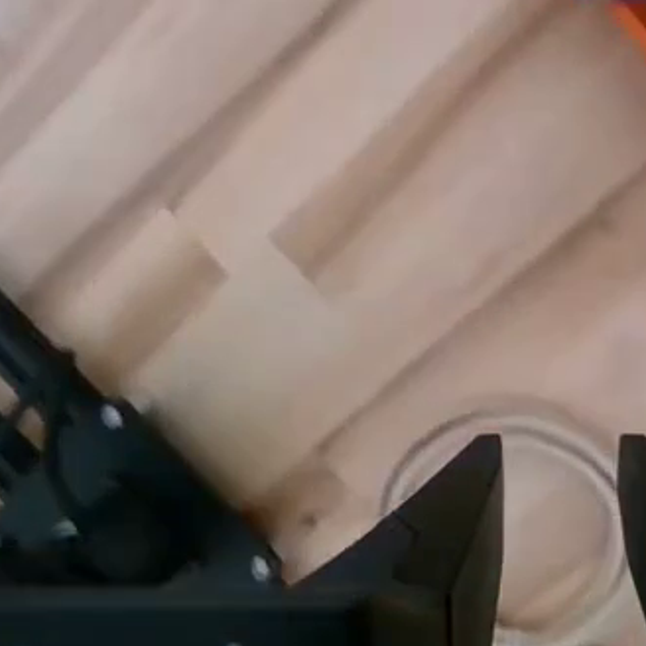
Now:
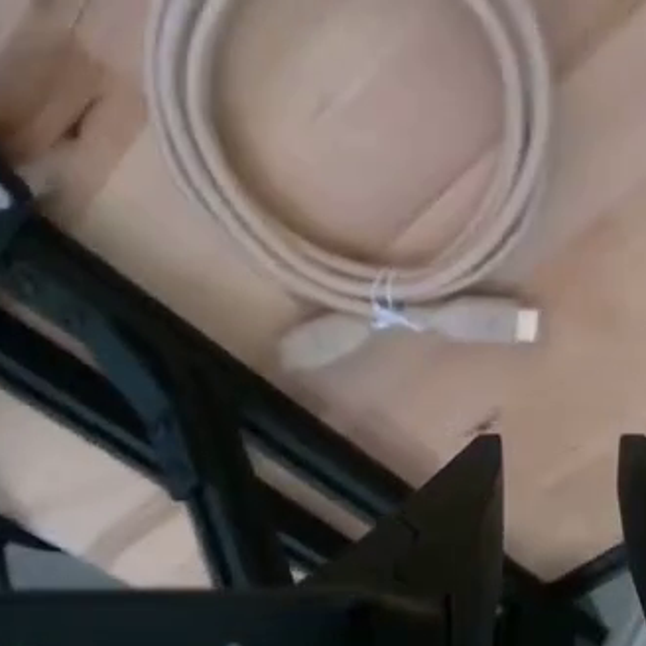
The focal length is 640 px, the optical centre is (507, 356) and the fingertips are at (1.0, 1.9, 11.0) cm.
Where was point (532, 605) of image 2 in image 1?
out of view
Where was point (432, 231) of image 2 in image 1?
[547, 606]
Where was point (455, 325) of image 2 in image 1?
out of view
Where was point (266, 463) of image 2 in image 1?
out of view
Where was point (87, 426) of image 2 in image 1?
out of view
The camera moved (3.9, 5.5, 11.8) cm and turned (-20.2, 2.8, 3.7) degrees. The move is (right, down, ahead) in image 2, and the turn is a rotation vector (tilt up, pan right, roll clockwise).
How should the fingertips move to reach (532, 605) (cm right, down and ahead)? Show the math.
Match in image 1: out of view, so can't triangulate
Estimated depth ≈ 34.6 cm
Right of the camera = (x − centre x) × depth ÷ focal length = (532 − 507) × 34.6 ÷ 640 = 1.4 cm
Down from the camera = (y − centre y) × depth ÷ focal length = (605 − 356) × 34.6 ÷ 640 = 13.5 cm
Offset = (right, down, depth) − fingertips = (1.4, 13.5, 34.6) − (1.0, 1.9, 11.0) = (0.4, 11.6, 23.6) cm
If I closed now, would that point be between the fingertips? no
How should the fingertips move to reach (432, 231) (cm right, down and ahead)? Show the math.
Match in image 1: (547, 606)
Lens distortion: small
With the camera's turn undone = (547, 606) rotated by (20.2, -2.8, -3.7) degrees = (522, 367)
Shift in y = 367 − 231 = 136 px
Pixels from centre = 367 − 356 = 11 px
Depth = (focal length × move down − pixels from centre × move ahead) ÷ shift = (640 × 5.5 − 11 × 11.8) ÷ 136 = (3520 − 129.8) ÷ 136 = 3390.2 ÷ 136 = 24.9 cm
Right of the camera = (x − centre x) × depth ÷ focal length = (432 − 507) × 24.9 ÷ 640 = -2.9 cm
Down from the camera = (y − centre y) × depth ÷ focal length = (231 − 356) × 24.9 ÷ 640 = -4.9 cm
Offset = (right, down, depth) − fingertips = (-2.9, -4.9, 24.9) − (1.0, 1.9, 11.0) = (-3.9, -6.8, 13.9) cm
If I closed now, would that point be between the fingertips? no
